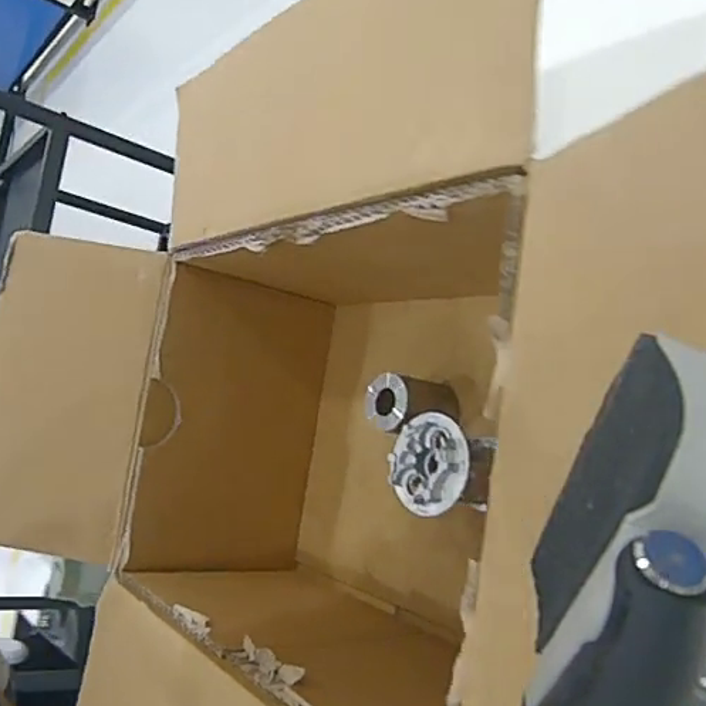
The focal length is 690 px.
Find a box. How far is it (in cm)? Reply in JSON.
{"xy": [168, 421], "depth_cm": 48.8}
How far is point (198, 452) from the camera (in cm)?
49.8
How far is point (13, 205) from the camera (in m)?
1.047
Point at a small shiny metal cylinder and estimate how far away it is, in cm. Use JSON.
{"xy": [395, 399], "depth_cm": 43.1}
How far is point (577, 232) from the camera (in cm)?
22.1
